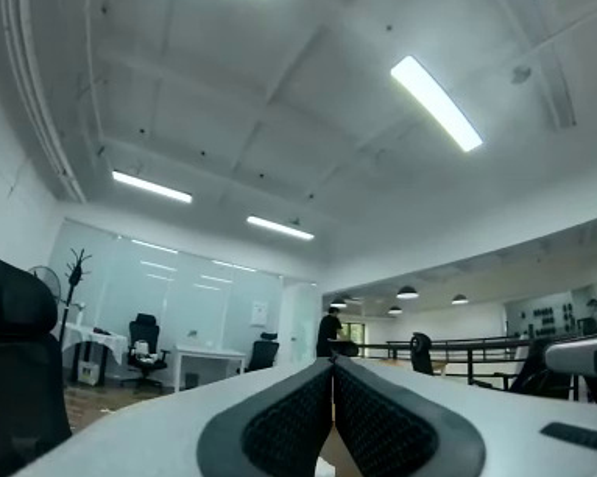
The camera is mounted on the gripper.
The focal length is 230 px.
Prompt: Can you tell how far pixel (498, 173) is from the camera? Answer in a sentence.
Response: The estimated depth of pixel (498, 173) from the camera is 2.47 metres.

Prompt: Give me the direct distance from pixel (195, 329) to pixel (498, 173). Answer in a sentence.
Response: The 3D distance between pixel (195, 329) and pixel (498, 173) comes to 5.21 metres.

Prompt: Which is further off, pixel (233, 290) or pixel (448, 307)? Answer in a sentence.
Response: Between pixel (233, 290) and pixel (448, 307), the greater distance from the camera belongs to pixel (448, 307).

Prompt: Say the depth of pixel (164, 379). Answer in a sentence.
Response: Measured from the camera, pixel (164, 379) is 3.25 metres away.

